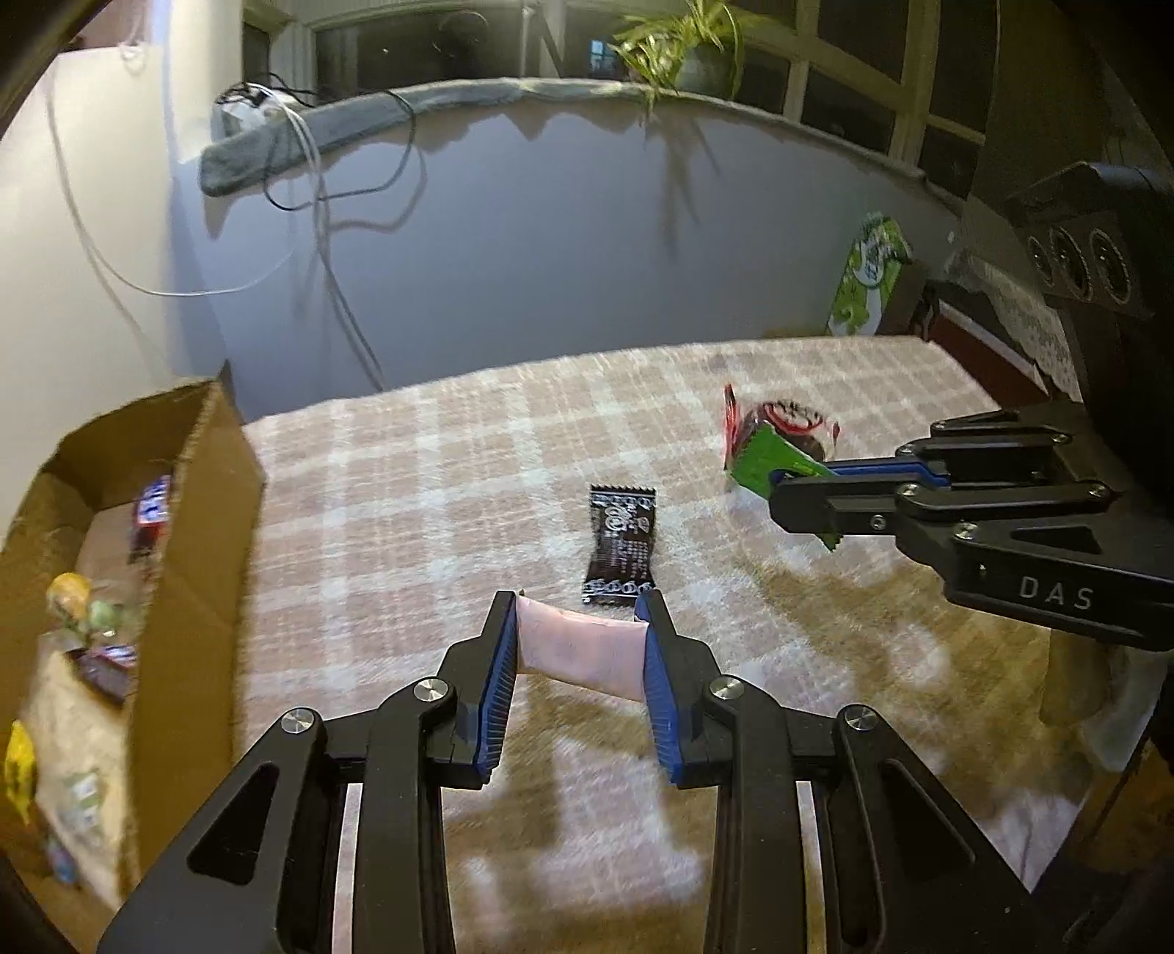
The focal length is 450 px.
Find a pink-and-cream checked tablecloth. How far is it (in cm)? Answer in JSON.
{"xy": [455, 455], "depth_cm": 21.2}
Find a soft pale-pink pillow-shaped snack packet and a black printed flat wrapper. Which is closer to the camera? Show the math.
Soft pale-pink pillow-shaped snack packet: at (580, 649), depth ~ 10.3 cm
Black printed flat wrapper: at (620, 547), depth ~ 17.1 cm
Depths: 10.3 < 17.1
Answer: soft pale-pink pillow-shaped snack packet
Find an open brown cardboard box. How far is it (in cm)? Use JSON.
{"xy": [198, 514], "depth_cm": 12.3}
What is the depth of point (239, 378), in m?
0.534
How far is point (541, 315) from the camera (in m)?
0.646
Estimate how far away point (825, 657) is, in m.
0.152
